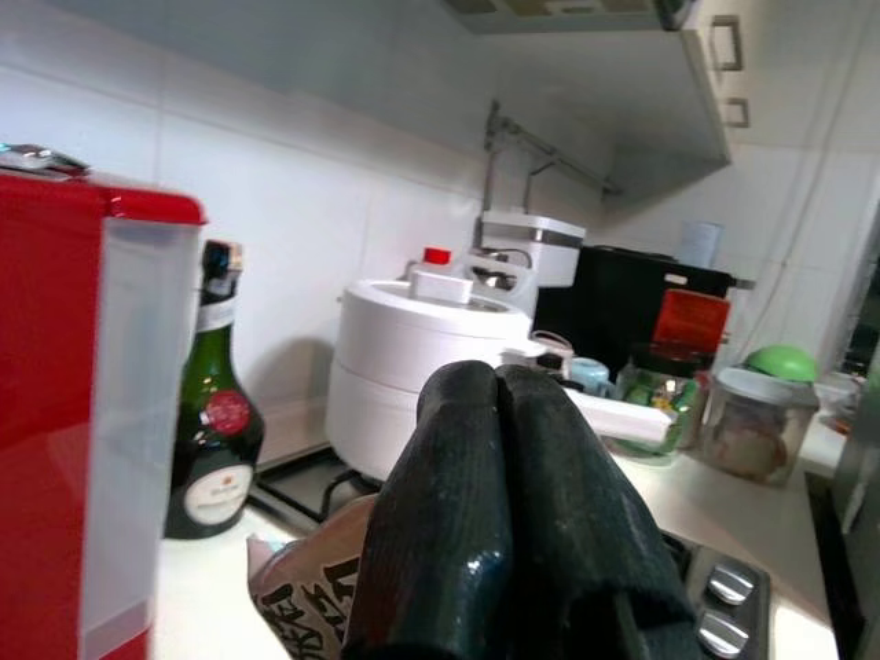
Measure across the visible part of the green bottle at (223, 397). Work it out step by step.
Actual size: about 22.3 cm
Edge pixels: (208, 535), (240, 245)
Apparent size = sqrt((240 - 208)^2 + (535 - 245)^2) = 292 px
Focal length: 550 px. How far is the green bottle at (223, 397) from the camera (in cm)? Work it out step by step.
Depth = focal length * actual size / apparent size = 550 * 22.3 / 292 = 42.0 cm
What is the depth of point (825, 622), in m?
0.478
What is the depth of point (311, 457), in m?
0.583
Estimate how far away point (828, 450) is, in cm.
94.2
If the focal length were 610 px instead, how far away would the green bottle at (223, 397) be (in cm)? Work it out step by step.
Depth = focal length * actual size / apparent size = 610 * 22.3 / 292 = 46.6 cm
